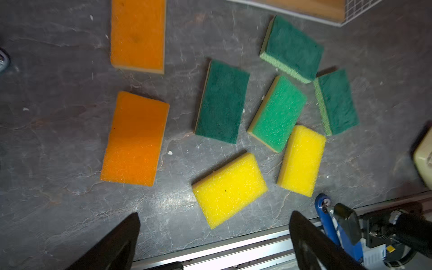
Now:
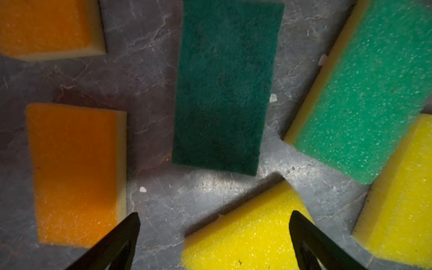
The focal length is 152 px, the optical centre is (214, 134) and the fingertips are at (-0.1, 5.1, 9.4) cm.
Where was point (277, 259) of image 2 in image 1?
[244, 189]
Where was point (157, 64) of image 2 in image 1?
[190, 85]
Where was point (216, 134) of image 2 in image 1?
[220, 121]
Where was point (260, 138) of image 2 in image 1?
[238, 125]
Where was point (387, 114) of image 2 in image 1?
[285, 122]
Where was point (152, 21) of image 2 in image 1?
[190, 64]
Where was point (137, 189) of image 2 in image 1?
[166, 152]
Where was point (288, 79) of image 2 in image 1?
[249, 103]
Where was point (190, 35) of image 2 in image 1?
[213, 76]
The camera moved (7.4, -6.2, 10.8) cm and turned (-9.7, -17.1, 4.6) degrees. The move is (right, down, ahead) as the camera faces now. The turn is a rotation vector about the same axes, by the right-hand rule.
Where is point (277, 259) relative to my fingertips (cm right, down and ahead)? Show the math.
Match in image 1: (244, 189)
Lens distortion: small
Corrected for the turn = (244, 189) rotated by (9.7, 17.1, -4.6) degrees = (297, 161)
Disparity in y = 161 - 259 = -98 px
Pixels from centre = 161 - 134 = 27 px
Depth = (focal length * move down - pixels from centre * move ahead) / disparity = (152 * (-6.2) - 27 * 10.8) / (-98) = (-942.4 - 291.6) / (-98) = -1234 / (-98) = 12.6 cm
Right of the camera ~ 5.3 cm
Down from the camera ~ 9.7 cm
From the fingertips = (right, down, depth) - fingertips = (5.3, 9.7, 12.6) - (-0.1, 5.1, 9.4) = (5.4, 4.6, 3.2) cm
Is that point where the fingertips would close? no
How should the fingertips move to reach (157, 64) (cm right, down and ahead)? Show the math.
Match in image 1: (190, 85)
Lens distortion: small
Corrected for the turn = (190, 85) rotated by (9.7, 17.1, -4.6) degrees = (230, 55)
Disparity in x = 230 - 157 = 73 px
Pixels from centre = 230 - 214 = 16 px
Depth = (focal length * move right - pixels from centre * move ahead) / disparity = (152 * 7.4 - 16 * 10.8) / 73 = (1124.8 - 172.8) / 73 = 952 / 73 = 13.0 cm
Right of the camera ~ -4.8 cm
Down from the camera ~ -5.5 cm
From the fingertips = (right, down, depth) - fingertips = (-4.8, -5.5, 13.0) - (-0.1, 5.1, 9.4) = (-4.7, -10.6, 3.6) cm
Is that point where the fingertips would close? no
